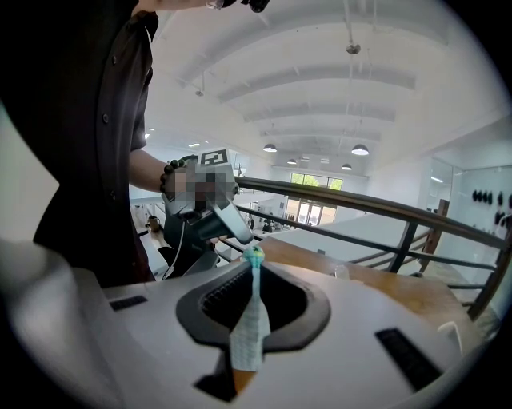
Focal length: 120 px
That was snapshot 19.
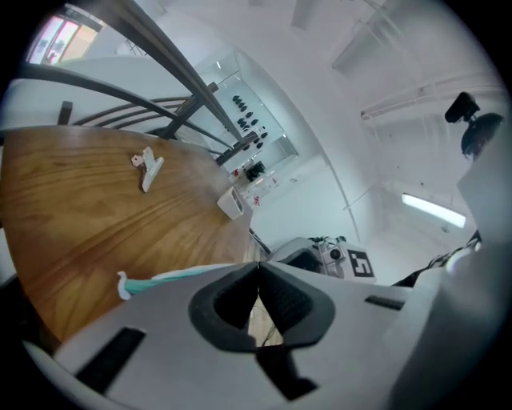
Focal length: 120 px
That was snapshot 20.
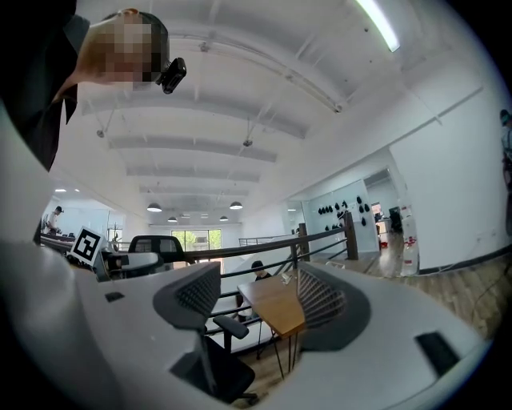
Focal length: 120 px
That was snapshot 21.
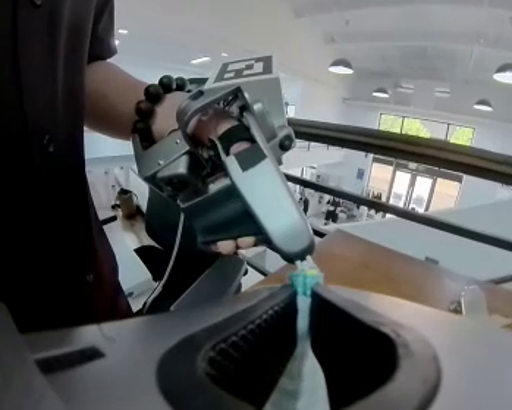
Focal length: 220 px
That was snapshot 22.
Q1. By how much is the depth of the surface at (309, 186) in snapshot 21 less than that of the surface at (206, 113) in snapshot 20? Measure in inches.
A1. 18.1 inches

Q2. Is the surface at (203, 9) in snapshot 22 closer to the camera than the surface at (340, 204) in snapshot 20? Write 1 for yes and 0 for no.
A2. 0

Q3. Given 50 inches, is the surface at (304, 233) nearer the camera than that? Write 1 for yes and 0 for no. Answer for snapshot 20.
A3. 0

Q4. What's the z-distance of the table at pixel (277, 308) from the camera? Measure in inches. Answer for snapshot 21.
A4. 18.9 inches

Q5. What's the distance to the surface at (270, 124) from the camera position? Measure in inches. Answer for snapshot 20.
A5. 138.4 inches

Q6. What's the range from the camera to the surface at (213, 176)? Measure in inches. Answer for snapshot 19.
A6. 8.0 inches

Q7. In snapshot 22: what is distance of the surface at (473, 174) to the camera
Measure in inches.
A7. 15.9 inches

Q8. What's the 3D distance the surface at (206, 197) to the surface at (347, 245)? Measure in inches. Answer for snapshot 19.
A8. 94.1 inches

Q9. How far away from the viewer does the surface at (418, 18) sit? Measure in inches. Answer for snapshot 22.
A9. 98.8 inches

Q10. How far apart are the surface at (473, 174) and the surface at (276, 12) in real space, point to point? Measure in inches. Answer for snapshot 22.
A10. 203.7 inches

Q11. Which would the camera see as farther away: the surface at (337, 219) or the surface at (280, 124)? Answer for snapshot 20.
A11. The surface at (280, 124)

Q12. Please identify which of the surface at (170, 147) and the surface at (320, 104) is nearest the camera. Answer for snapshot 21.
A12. The surface at (320, 104)

